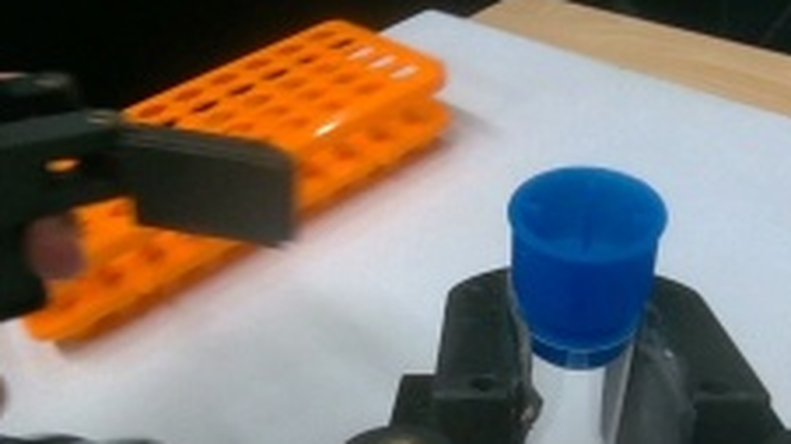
depth reading for the blue cap near [589, 218]: 6.9 cm
estimated width of the blue cap near [589, 218]: 1.2 cm
physical length of the blue cap near [589, 218]: 1.8 cm
dist the blue cap near [589, 218] to the orange rack near [330, 96]: 36.0 cm
